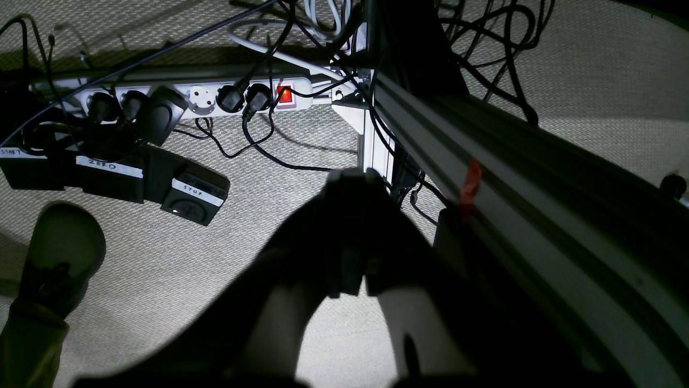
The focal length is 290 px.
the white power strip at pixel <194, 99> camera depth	0.376 m
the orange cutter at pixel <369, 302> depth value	Orange cutter not visible
